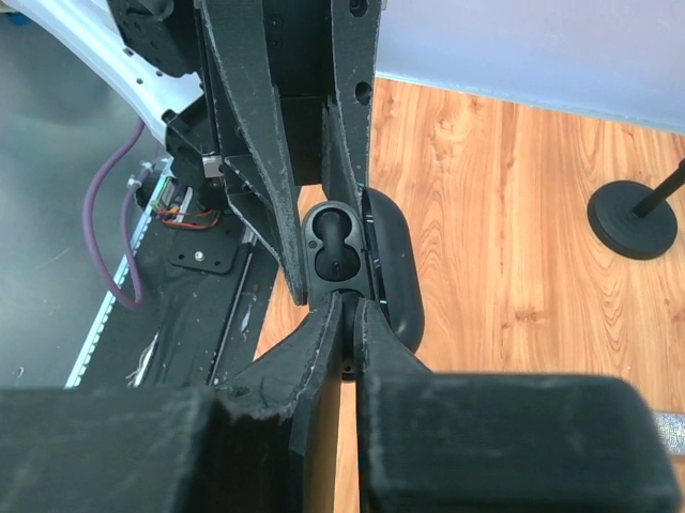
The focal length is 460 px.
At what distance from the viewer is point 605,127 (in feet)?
2.053

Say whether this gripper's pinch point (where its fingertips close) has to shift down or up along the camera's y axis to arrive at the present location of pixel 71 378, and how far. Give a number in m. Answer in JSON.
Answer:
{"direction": "down", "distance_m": 0.101}

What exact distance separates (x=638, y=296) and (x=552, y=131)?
0.821ft

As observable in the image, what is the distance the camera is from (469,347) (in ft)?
1.583

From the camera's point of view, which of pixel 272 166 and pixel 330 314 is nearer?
pixel 330 314

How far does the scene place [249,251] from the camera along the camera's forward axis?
0.527 metres

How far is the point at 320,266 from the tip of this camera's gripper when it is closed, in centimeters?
2.3

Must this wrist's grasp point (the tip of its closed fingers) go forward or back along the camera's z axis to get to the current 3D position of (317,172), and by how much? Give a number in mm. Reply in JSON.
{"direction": "forward", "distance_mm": 84}

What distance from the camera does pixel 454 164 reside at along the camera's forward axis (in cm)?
58.9

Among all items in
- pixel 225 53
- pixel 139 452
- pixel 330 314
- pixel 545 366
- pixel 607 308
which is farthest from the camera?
pixel 607 308

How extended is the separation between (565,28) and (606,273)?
1.086 ft

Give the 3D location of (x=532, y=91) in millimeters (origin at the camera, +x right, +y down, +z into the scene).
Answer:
(293, -255, 686)

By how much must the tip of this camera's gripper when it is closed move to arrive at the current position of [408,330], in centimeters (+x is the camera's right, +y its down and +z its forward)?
(1.8, 0.7, -0.4)

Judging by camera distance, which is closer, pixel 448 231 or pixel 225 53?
pixel 225 53

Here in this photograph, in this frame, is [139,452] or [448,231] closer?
[139,452]

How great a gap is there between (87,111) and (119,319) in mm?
296

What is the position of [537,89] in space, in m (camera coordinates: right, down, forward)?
(0.298, -0.255, 0.679)

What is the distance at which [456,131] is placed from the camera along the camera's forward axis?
61.3cm

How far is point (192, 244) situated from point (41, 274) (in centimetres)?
15.8

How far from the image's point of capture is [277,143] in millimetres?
180

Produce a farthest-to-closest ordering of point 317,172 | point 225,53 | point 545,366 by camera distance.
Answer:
point 545,366, point 317,172, point 225,53

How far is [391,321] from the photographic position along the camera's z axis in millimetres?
146

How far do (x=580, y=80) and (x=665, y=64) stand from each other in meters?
0.107

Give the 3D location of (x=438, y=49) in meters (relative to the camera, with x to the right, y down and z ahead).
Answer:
(0.141, -0.302, 0.659)

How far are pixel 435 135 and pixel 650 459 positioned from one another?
61.4 centimetres

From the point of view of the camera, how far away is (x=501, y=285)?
1.691 ft

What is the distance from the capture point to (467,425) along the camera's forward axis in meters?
0.031
